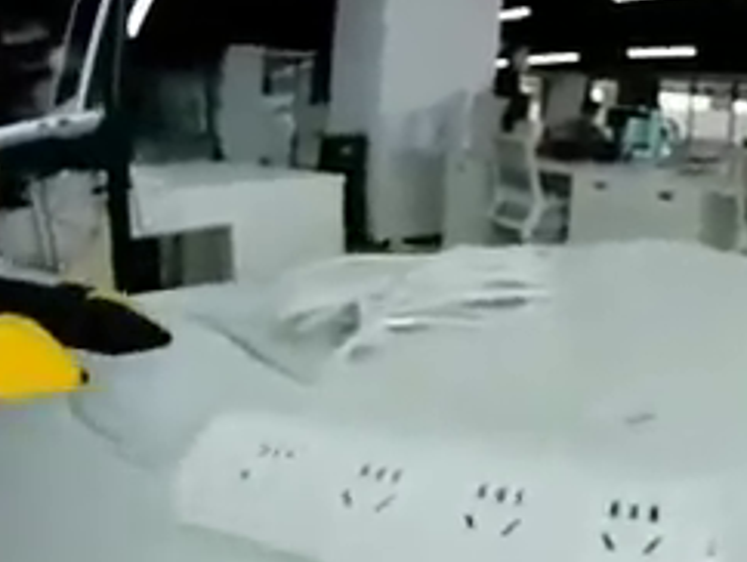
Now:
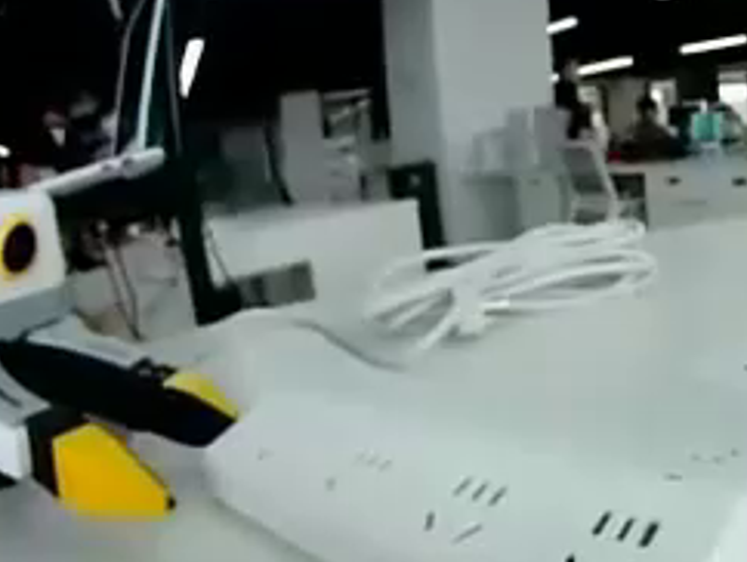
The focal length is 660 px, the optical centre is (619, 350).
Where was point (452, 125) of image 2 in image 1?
[390, 99]
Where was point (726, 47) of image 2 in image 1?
[674, 57]
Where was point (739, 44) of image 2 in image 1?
[686, 56]
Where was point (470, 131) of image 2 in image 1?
[408, 107]
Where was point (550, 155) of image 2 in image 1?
[482, 143]
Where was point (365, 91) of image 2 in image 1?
[311, 53]
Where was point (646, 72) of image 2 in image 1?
[590, 70]
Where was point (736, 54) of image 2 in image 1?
[682, 64]
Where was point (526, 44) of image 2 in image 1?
[475, 28]
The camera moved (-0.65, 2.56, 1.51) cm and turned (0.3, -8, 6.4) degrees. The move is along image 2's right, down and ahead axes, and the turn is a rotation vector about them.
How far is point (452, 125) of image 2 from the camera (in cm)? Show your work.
Same point in image 1: (390, 99)
Lens distortion: too large to triangulate
Estimated depth ≈ 421.8 cm
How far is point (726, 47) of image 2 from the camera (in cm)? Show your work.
Same point in image 1: (674, 57)
Lens distortion: too large to triangulate
Estimated depth ≈ 461.2 cm
